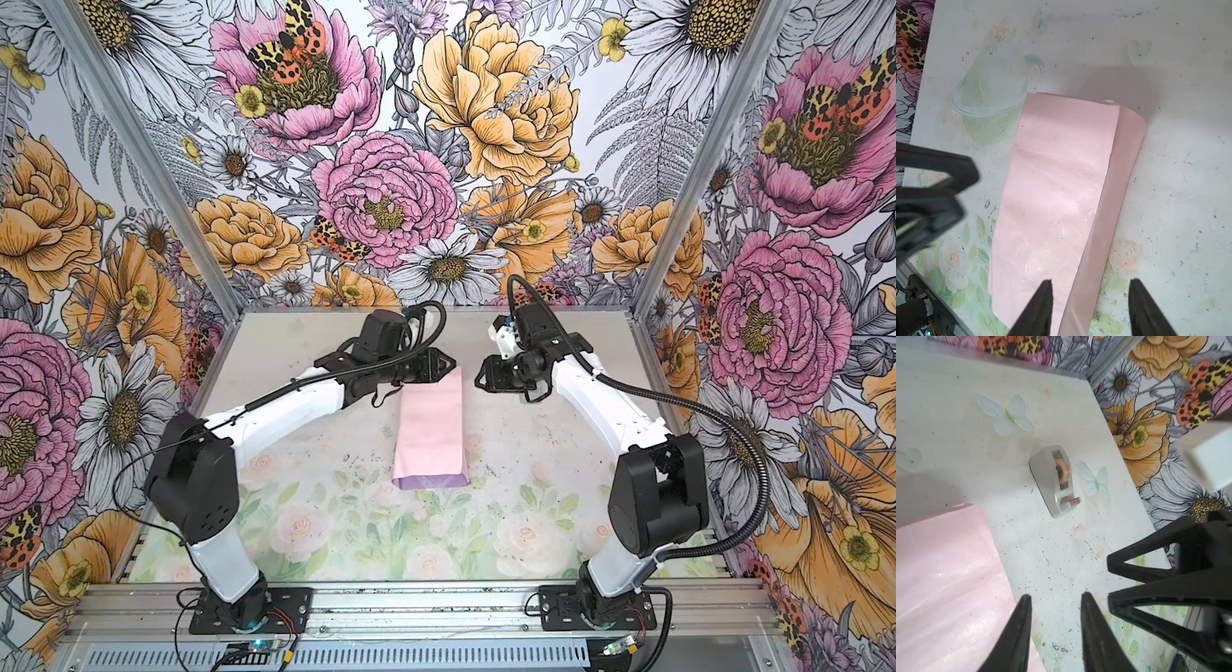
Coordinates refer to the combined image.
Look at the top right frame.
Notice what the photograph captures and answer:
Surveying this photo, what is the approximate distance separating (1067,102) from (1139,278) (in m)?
0.22

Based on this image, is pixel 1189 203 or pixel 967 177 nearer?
pixel 967 177

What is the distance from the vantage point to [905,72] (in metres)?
0.63

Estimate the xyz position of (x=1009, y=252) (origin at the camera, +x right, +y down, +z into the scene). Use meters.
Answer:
(-0.066, 0.100, 0.248)

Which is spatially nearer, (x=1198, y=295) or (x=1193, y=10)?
(x=1198, y=295)

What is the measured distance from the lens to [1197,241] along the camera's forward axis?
197mm

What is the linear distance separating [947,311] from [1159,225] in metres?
0.49

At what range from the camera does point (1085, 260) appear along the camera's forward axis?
19.2 cm

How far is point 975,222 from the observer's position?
42.4cm

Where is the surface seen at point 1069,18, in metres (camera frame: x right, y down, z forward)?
(0.013, -0.225, 0.328)

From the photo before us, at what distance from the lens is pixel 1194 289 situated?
193mm

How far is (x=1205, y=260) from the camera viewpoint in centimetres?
19.0

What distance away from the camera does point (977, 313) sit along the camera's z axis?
1.307ft

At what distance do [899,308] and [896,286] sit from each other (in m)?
0.19

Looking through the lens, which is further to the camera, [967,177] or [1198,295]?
[1198,295]

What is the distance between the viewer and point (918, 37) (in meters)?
0.63

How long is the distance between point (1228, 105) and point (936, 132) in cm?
59.9

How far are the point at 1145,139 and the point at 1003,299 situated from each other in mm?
262

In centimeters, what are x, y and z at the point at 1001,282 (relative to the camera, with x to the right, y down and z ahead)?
(-7.7, 13.7, 25.1)

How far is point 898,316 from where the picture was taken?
42.1 centimetres

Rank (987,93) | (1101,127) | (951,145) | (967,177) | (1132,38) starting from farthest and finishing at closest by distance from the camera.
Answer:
(951,145)
(987,93)
(1132,38)
(1101,127)
(967,177)

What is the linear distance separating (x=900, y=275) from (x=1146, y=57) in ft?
2.53

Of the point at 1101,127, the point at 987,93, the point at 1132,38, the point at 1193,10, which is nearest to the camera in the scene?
the point at 1101,127
